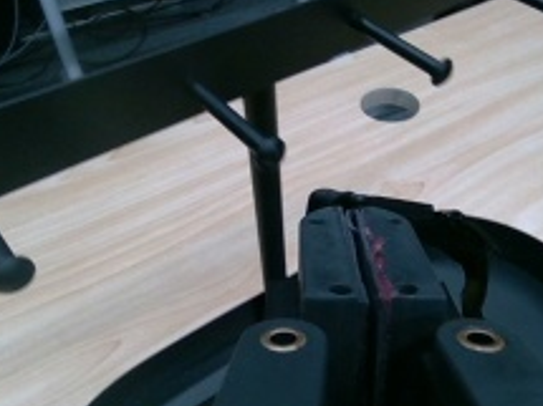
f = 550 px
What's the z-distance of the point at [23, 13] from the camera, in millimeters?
approx. 1727 mm
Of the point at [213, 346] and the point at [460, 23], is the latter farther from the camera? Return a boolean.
true
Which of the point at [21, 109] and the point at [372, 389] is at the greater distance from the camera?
the point at [21, 109]
